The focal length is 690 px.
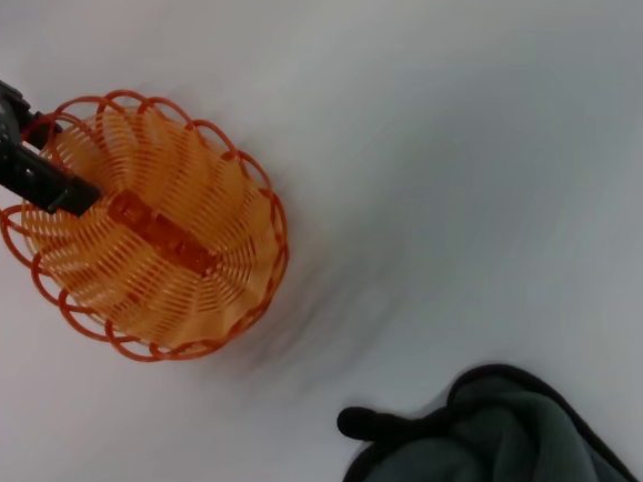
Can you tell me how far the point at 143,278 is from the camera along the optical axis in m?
0.32

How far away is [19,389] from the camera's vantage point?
348 mm

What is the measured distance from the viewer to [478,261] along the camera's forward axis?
0.33m

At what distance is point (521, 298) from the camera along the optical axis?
1.073ft

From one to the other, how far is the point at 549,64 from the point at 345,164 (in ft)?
0.36

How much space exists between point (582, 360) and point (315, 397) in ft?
0.41

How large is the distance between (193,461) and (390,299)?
122mm

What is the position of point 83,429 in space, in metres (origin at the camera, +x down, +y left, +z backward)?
(0.092, 0.117, -0.339)

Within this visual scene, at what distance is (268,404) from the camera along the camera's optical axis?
0.33 metres

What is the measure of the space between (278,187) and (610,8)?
18.5 cm

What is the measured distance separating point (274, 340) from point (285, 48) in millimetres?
152

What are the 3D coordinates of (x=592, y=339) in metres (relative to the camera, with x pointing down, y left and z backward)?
(0.045, -0.124, -0.323)

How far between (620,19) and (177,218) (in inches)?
9.27

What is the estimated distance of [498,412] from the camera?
11.52 inches

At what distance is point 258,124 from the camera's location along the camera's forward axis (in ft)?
1.16

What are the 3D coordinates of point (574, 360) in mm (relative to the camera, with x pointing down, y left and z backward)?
(55, -116, -322)

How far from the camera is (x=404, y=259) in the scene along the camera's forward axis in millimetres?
333

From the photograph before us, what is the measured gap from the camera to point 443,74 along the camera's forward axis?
0.35 metres
